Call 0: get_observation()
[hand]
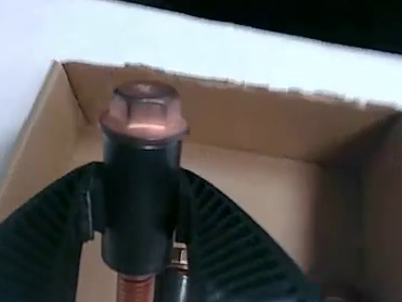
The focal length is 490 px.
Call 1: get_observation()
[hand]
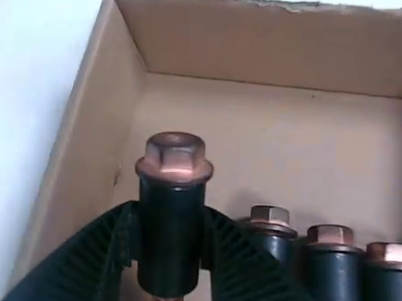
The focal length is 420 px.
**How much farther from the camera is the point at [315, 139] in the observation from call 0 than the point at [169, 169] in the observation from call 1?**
4.8 inches

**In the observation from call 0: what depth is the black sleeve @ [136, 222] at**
4.7 inches

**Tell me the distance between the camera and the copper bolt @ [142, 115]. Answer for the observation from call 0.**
4.4 inches

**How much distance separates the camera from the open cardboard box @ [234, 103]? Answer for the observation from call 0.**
8.9 inches

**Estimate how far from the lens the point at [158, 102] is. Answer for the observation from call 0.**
4.4 inches

